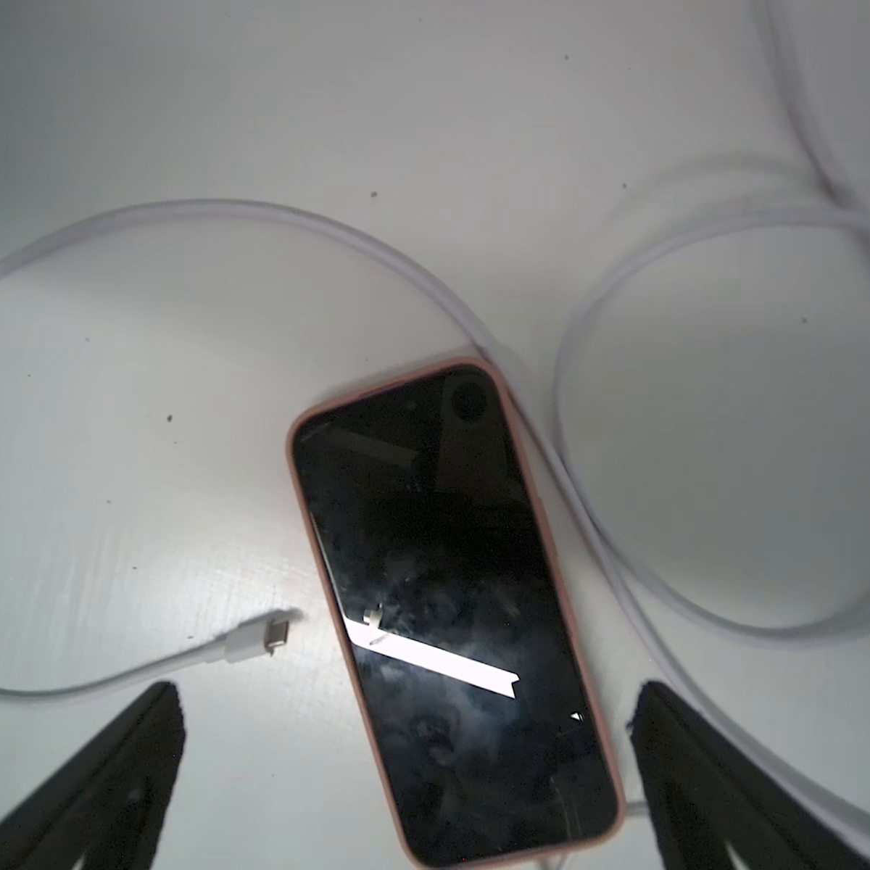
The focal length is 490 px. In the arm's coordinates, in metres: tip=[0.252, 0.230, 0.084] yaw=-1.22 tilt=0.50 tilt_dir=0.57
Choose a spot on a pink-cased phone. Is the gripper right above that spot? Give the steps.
Pink-cased phone: pixel (444, 603)
Spot straight below the gripper: (431, 601)
Gap right in the picture ~ 0.004 m
Gap up in the picture ~ 0.000 m
Picture right, in the arm's axes = (cos(yaw), sin(yaw)) = (cos(-1.22), sin(-1.22)) = (0.344, -0.939)
Picture up, in the arm's axes = (-sin(yaw), cos(yaw)) = (0.939, 0.344)
Move = gap right * picture right + gap up * picture up = 0.004 * (0.344, -0.939) + 0.000 * (0.939, 0.344) = (0.001, -0.004) m
Target = tip + move = (0.252, 0.230) + (0.001, -0.004) = (0.253, 0.226) m
Distance to move = sqrt(0.001**2 + (-0.004)**2) = 0.004 m
Lined up (within 0.02 m)? 0.004 < 0.02, so yes
